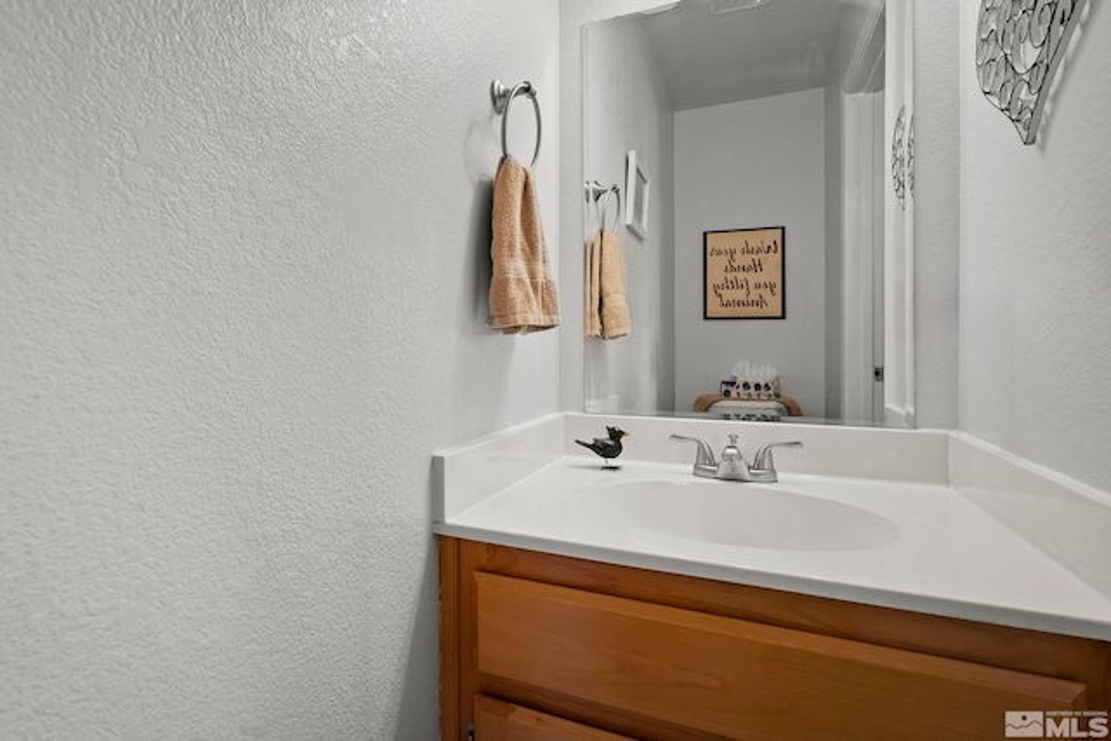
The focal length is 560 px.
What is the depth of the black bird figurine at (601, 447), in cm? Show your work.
Endpoints: (574, 441), (623, 440)
Real span ≈ 11.5 cm
Span in pixels = sqrt((623 - 574)^2 + (441 - 440)^2) = 49 px
Distance from the camera = focal length * real span / span in pixels = 560 * 11.5 / 49 = 131.4 cm
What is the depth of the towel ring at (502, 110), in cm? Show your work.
Endpoints: (516, 84), (532, 167)
Real span ≈ 17.0 cm
Span in pixels = sqrt((532 - 516)^2 + (167 - 84)^2) = 85 px
Distance from the camera = focal length * real span / span in pixels = 560 * 17.0 / 85 = 112.0 cm
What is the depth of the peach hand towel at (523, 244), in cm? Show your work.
Endpoints: (512, 158), (512, 333)
Real span ≈ 33.3 cm
Span in pixels = 333 - 158 = 175 px
Distance from the camera = focal length * real span / span in pixels = 560 * 33.3 / 175 = 106.6 cm
